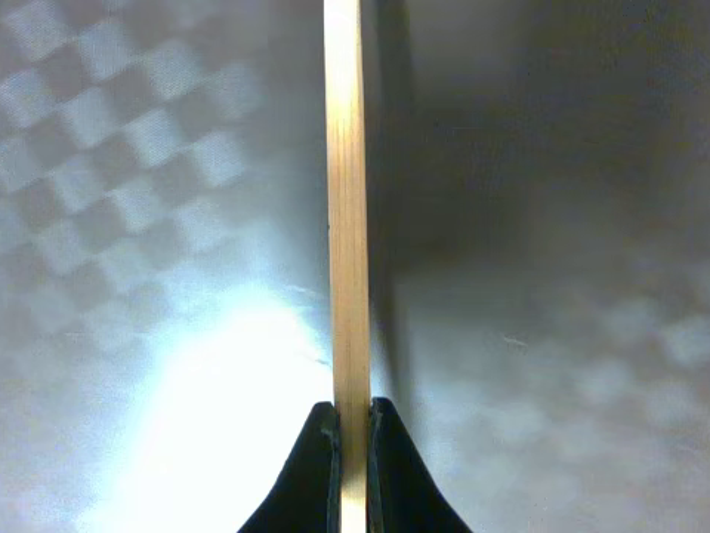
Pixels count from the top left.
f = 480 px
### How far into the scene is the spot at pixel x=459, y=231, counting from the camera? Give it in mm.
123 mm

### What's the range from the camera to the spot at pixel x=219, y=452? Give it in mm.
136 mm

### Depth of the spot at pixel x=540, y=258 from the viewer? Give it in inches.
4.8 in

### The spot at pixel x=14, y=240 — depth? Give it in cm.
12.9 cm

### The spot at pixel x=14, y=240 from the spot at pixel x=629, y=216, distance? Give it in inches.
6.4 in

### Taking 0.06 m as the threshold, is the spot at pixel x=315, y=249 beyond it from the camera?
yes

